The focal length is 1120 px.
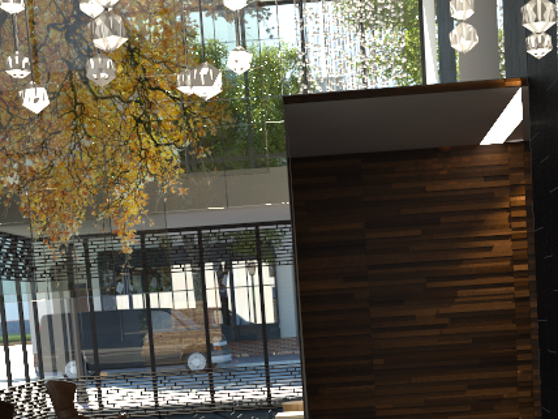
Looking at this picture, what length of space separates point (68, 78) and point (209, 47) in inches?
31.4

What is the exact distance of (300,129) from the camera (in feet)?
28.7

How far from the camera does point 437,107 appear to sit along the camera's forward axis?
8169 millimetres

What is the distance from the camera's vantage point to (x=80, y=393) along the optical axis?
7317 millimetres

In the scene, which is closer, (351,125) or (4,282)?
(4,282)

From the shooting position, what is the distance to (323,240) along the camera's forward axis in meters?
10.2

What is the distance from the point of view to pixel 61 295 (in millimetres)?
7378

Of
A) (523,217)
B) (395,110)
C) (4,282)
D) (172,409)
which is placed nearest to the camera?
(4,282)

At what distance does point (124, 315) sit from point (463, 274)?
3819 mm

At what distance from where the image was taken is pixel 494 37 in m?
7.30

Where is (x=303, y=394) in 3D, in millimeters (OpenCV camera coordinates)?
(154, 1187, 7234)

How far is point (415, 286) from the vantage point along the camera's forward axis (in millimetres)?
10123

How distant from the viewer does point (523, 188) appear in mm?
10123

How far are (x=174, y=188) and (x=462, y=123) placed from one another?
2652mm

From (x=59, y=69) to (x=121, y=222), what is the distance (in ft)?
3.94

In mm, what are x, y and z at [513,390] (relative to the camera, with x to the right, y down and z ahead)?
(2108, 1605, 9974)

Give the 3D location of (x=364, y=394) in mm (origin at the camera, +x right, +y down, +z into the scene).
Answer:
(770, 1653, 10063)

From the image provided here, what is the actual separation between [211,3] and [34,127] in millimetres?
1187

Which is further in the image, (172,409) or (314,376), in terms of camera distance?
(314,376)

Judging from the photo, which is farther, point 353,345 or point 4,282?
point 353,345

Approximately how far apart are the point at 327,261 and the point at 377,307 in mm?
602

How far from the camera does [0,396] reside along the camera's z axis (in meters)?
7.36

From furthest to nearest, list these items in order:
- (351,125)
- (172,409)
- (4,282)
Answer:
(351,125), (172,409), (4,282)
